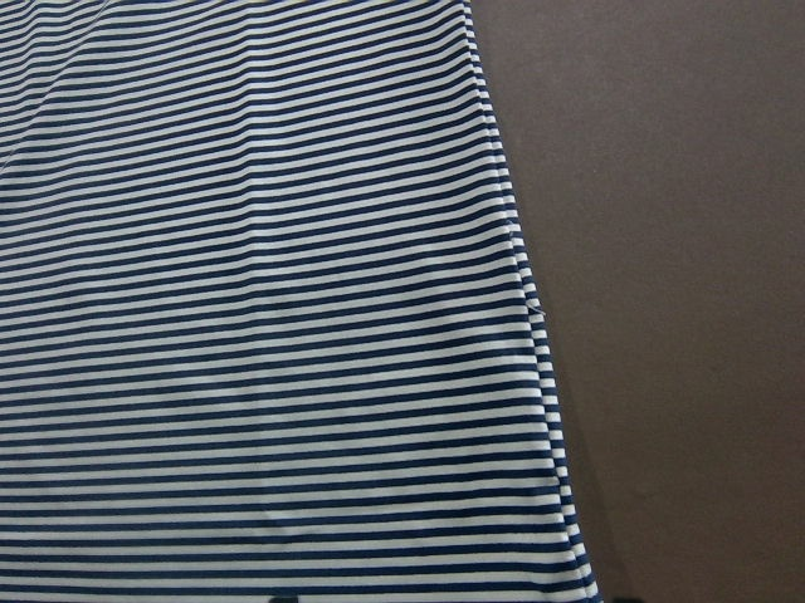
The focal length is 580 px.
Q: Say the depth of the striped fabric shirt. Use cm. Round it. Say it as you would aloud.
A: twenty-five centimetres
